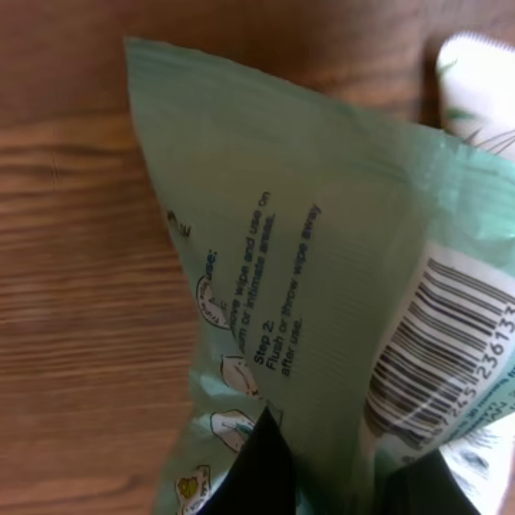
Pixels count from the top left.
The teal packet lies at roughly 6.1 cm from the camera.
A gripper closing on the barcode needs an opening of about 1.5 cm.
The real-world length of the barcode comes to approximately 2.6 cm.
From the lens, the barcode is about 5.9 cm away.
